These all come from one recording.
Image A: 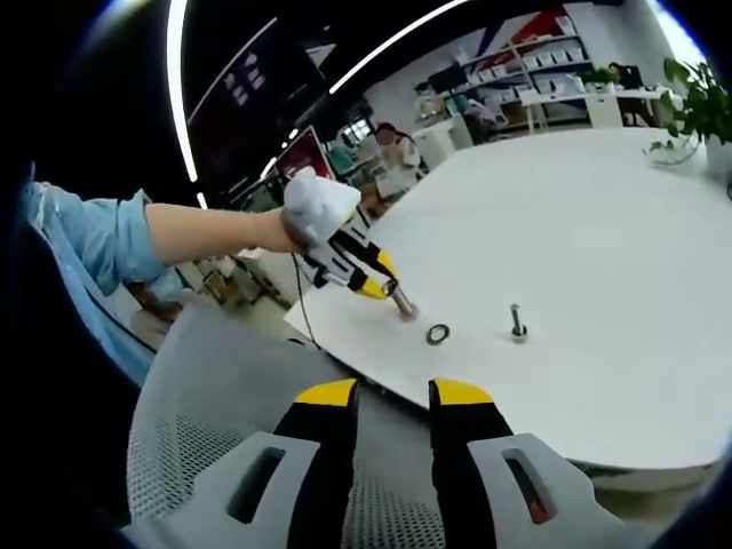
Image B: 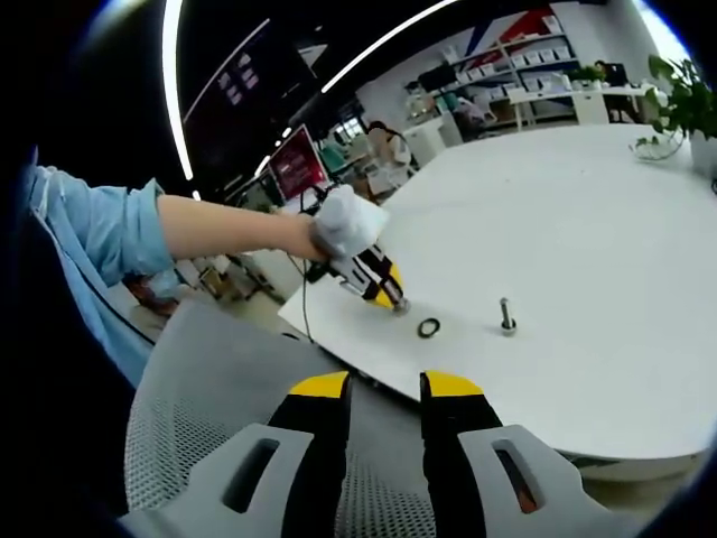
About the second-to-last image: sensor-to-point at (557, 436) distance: 0.15 m
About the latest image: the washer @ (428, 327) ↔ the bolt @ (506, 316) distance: 0.12 m
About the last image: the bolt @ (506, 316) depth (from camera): 0.24 m
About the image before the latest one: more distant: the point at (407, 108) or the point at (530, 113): The point at (407, 108)
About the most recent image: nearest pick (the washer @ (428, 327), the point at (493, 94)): The washer @ (428, 327)
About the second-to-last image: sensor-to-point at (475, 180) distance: 0.72 m
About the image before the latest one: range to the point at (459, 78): 2.78 m
